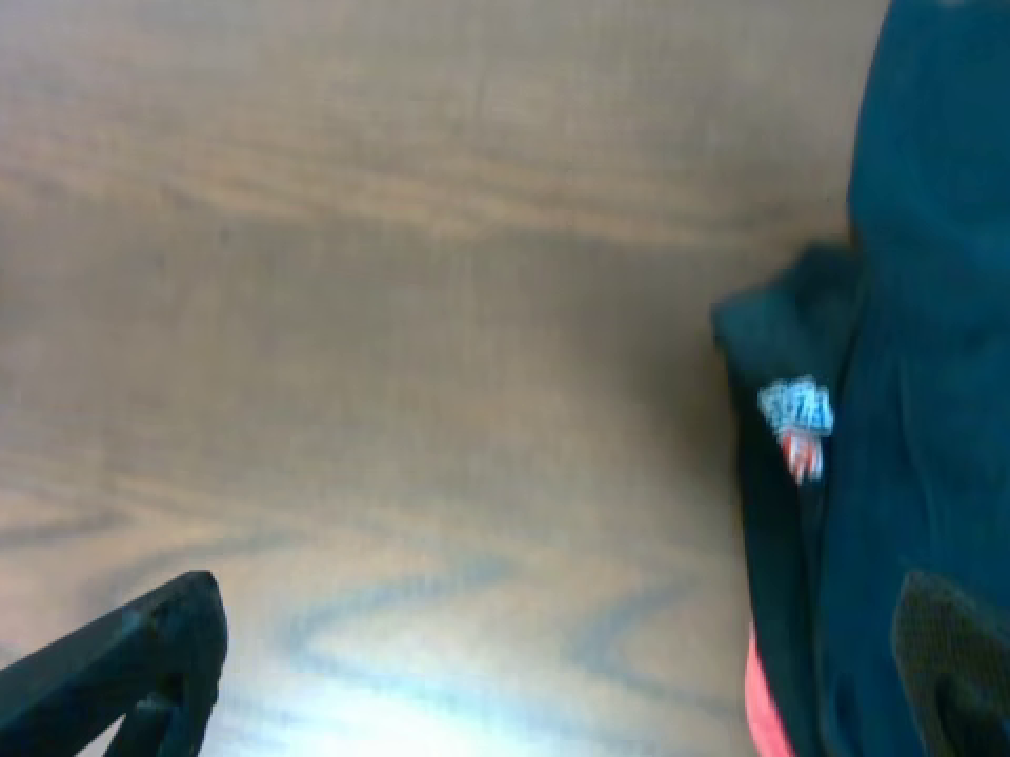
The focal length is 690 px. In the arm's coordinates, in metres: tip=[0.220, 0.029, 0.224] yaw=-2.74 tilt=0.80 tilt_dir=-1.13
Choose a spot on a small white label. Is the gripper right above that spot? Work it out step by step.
Small white label: pixel (796, 419)
Going straight down, the gripper lands at: (573, 636)
Error right in the image: about 0.102 m
Error up in the image: about 0.094 m
Image right, in the arm's axes = (cos(yaw), sin(yaw)) = (cos(-2.74), sin(-2.74)) = (-0.920, -0.391)
Image up, in the arm's axes = (-sin(yaw), cos(yaw)) = (0.391, -0.920)
Move = error right * image right + error up * image up = 0.102 * (-0.920, -0.391) + 0.094 * (0.391, -0.920) = (-0.057, -0.126) m
Goal = tip + move = (0.220, 0.029) + (-0.057, -0.126) = (0.163, -0.097) m
Length of the move = sqrt((-0.057)^2 + (-0.126)^2) = 0.138 m
Lined up (within 0.02 m)? 0.138 >= 0.02, so no
